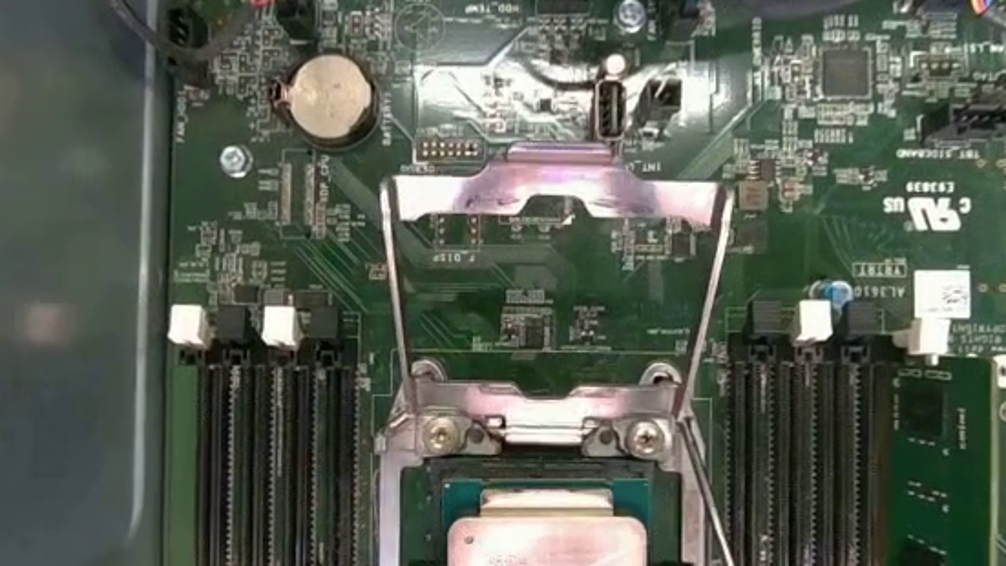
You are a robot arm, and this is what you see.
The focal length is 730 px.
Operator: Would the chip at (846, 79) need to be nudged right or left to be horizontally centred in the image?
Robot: Left
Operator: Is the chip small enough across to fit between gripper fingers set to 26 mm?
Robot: Yes
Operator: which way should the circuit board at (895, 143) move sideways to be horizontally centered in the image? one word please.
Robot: Left
